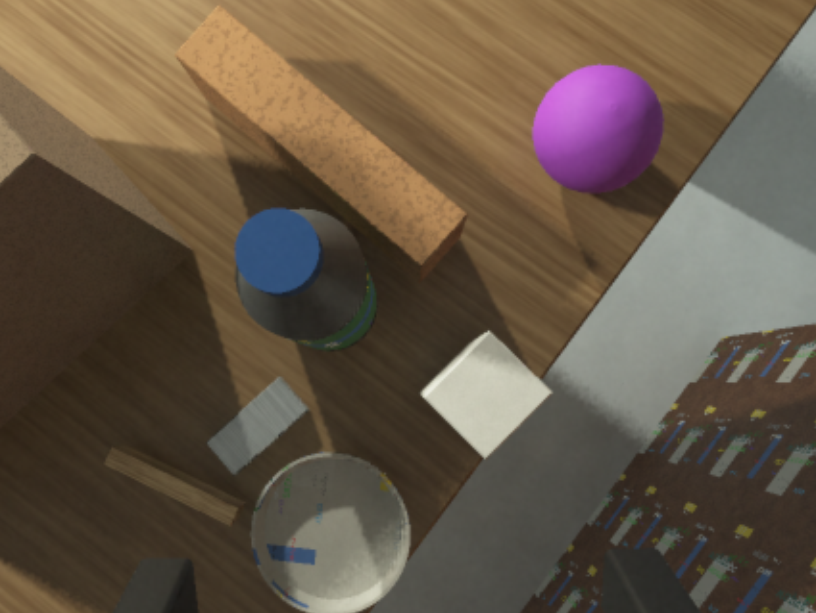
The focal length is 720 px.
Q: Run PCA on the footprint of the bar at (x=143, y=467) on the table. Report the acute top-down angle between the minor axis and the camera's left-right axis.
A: Roughly 65°
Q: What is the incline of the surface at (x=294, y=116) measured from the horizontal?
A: Roughly 0°
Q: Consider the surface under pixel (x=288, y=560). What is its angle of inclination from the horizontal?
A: Roughly 0°
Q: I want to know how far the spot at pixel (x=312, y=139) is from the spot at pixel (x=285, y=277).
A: Roughly 14.5 cm
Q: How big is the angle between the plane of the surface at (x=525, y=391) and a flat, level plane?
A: Roughly 0°
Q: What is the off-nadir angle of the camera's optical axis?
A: Roughly 6°
